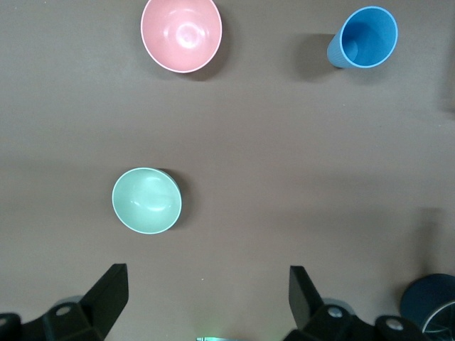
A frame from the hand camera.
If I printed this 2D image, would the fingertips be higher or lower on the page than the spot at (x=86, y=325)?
Higher
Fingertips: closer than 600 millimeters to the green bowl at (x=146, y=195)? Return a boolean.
True
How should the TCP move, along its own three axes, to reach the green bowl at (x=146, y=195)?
159 millimeters left, then 36 millimeters down, then 409 millimeters forward
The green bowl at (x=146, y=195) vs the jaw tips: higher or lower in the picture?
Higher
